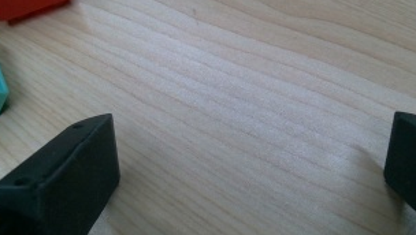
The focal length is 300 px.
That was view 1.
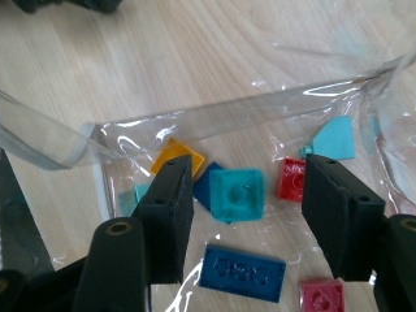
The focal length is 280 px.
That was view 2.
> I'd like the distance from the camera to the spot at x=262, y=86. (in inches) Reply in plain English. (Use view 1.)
The depth is 4.4 in.
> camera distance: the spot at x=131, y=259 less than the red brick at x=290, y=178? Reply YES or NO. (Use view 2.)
YES.
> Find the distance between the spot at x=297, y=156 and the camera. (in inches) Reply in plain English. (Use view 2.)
Maybe 9.1 in.
